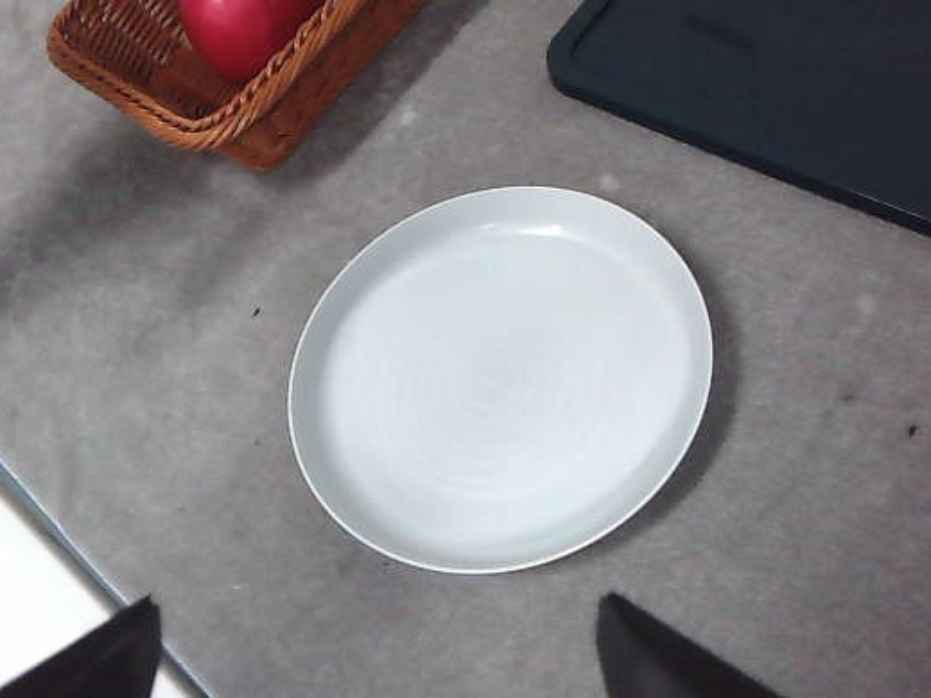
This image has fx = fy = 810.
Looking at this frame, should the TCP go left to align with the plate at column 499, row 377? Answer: No.
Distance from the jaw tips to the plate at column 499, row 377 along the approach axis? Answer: Around 0.242 meters.
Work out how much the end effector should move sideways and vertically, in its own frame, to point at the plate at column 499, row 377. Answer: Right 0.054 meters and down 0.038 meters.
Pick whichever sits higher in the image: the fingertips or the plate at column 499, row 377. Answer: The plate at column 499, row 377.
